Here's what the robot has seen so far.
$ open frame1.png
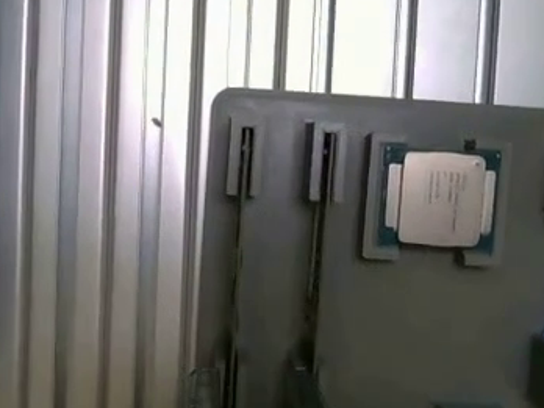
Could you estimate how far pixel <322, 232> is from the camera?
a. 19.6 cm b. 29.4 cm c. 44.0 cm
b.
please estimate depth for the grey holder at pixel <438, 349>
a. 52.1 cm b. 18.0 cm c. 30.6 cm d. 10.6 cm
c.
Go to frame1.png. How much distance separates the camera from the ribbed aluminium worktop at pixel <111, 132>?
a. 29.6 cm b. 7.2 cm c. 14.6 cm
a.
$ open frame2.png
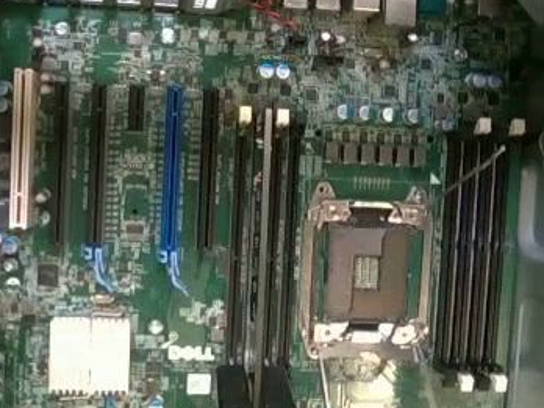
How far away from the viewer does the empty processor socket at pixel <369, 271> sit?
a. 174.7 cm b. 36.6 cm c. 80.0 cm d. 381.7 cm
b.
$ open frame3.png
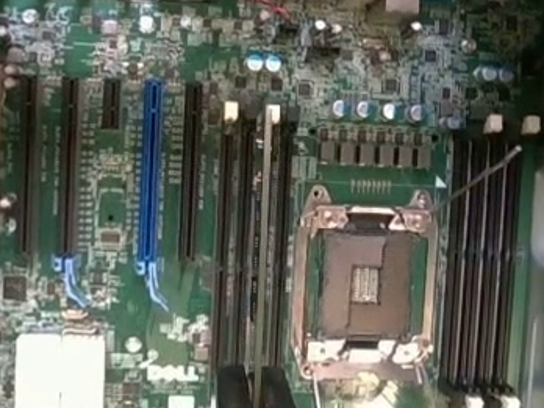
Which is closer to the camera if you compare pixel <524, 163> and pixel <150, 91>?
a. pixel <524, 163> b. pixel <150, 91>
b.
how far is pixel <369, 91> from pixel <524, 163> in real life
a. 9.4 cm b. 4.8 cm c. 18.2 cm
a.
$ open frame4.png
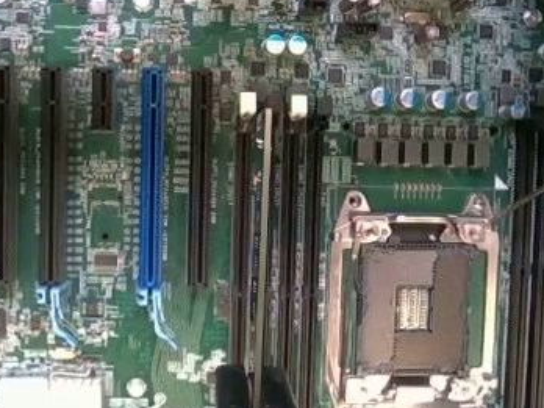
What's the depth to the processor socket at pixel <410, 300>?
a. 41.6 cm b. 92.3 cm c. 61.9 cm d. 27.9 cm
d.
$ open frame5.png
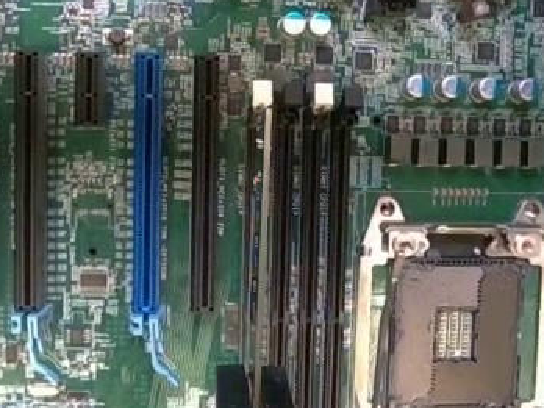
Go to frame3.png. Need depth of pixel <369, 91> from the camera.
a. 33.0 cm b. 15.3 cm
a.
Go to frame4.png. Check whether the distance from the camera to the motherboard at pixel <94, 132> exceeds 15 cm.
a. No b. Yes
b.
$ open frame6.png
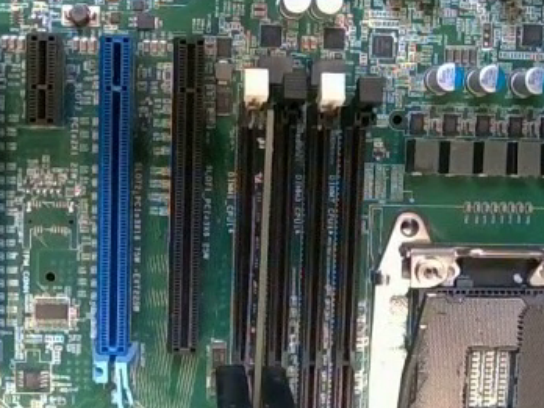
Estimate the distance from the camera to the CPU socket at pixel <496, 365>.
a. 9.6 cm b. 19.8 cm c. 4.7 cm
b.
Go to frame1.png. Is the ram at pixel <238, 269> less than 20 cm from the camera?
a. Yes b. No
b.
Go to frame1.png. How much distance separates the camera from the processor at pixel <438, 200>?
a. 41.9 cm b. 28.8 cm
b.
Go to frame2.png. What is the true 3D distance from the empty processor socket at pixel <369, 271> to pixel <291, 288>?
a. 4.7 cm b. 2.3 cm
a.
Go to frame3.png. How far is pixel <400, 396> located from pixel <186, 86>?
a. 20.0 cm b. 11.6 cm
a.
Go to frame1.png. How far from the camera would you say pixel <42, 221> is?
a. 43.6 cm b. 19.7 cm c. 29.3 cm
c.
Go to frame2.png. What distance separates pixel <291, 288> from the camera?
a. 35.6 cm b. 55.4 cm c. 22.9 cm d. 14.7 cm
a.
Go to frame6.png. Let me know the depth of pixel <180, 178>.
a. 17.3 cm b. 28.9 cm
a.
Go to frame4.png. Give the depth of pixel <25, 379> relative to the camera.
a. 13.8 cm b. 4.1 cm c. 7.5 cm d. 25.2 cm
d.
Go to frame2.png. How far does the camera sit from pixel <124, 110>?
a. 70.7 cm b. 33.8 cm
b.
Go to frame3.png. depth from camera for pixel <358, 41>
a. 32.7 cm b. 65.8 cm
a.
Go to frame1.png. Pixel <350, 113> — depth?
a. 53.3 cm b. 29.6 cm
b.
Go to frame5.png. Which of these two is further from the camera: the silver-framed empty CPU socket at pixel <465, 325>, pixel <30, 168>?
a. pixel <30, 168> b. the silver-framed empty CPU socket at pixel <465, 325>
b.
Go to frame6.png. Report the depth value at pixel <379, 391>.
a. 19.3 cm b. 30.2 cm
a.
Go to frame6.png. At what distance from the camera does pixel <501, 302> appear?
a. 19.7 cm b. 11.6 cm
a.
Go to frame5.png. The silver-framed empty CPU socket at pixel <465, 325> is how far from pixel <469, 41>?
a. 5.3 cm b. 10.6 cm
b.
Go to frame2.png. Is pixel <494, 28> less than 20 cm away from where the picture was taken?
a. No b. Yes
a.
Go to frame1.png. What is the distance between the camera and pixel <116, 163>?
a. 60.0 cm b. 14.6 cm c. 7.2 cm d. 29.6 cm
d.
